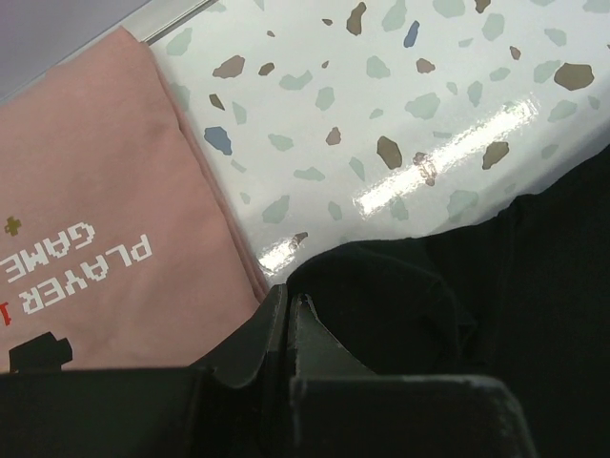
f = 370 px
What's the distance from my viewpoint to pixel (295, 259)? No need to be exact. ~22 cm.
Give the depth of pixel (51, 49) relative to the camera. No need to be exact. ~22 cm.
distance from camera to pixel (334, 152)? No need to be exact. ~22 cm.
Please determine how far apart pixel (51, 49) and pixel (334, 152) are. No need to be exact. ~18 cm.
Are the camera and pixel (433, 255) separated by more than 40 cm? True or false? False.
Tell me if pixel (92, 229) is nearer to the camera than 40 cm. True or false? True.
